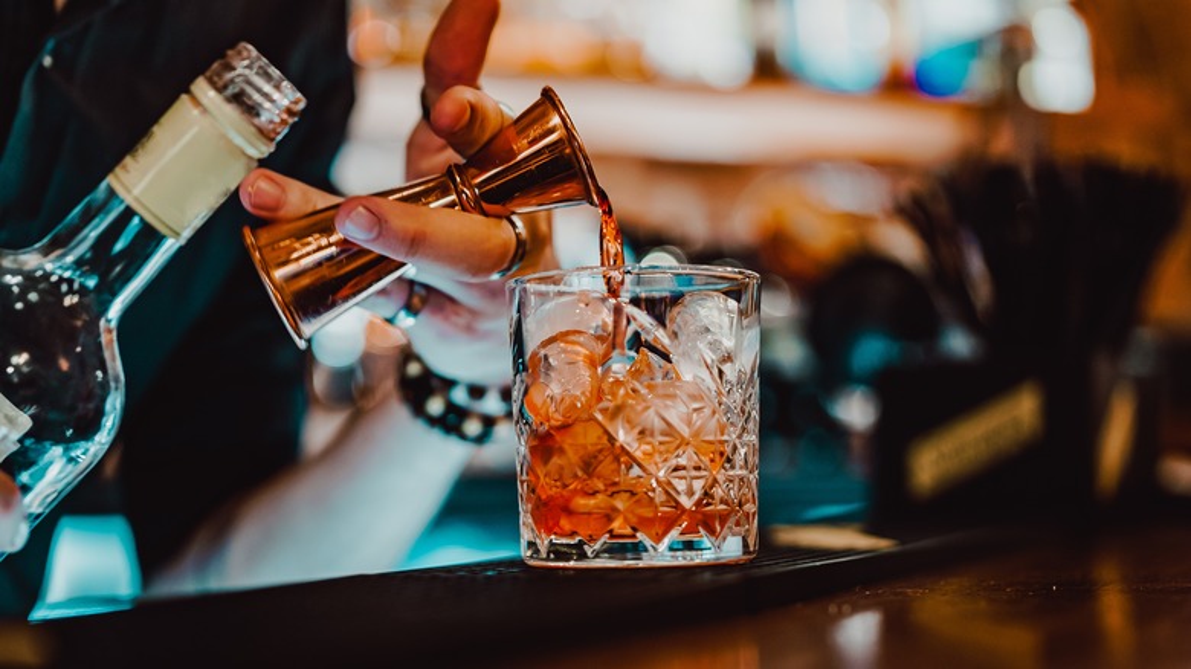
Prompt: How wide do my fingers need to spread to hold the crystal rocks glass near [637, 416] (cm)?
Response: Approximately 7.4 centimetres

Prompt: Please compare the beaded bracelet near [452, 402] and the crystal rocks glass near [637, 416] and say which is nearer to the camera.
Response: The crystal rocks glass

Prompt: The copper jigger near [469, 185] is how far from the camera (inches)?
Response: Approximately 22.3 inches

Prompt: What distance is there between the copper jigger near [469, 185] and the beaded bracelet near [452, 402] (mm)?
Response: Approximately 198 millimetres

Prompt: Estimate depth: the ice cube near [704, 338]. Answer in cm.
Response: Approximately 54.4 centimetres

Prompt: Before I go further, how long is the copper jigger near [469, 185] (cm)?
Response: Approximately 10.9 centimetres

